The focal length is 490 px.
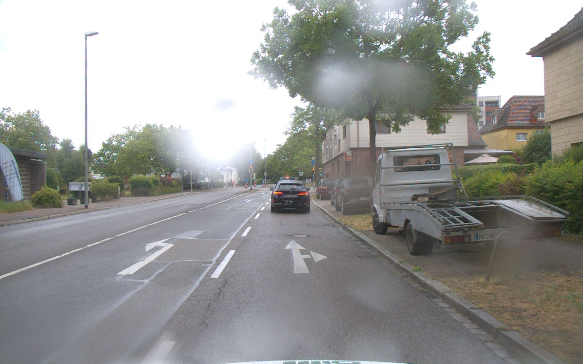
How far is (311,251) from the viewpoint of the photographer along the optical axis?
10.6 m

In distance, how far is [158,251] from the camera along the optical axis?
1029 centimetres

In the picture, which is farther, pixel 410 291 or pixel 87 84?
pixel 87 84

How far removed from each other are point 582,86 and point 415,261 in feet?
44.3

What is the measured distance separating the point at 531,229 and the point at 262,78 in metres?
11.9

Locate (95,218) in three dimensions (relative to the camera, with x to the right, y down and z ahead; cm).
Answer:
(-829, 157, 2027)

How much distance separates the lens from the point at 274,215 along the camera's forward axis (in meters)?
20.5

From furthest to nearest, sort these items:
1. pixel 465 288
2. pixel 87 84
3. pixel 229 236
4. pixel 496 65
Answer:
pixel 87 84 → pixel 496 65 → pixel 229 236 → pixel 465 288

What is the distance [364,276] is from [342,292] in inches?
43.1

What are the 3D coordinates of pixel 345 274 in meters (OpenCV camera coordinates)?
(0.80, 1.50, 8.02)

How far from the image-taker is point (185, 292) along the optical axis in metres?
6.66

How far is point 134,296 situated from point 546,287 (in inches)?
208

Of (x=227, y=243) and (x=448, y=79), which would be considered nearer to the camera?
(x=227, y=243)

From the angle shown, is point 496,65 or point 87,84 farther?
point 87,84

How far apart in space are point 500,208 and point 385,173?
3.95m

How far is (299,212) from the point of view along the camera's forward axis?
2259cm

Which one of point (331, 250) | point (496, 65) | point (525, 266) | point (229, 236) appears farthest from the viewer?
point (496, 65)

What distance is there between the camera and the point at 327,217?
65.6ft

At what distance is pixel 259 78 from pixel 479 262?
11465 mm

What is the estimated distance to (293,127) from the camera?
40.1 m

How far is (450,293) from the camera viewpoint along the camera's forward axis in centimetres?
640

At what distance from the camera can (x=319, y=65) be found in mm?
17805

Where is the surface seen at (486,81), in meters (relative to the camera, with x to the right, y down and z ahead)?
(6.43, -3.14, 16.56)
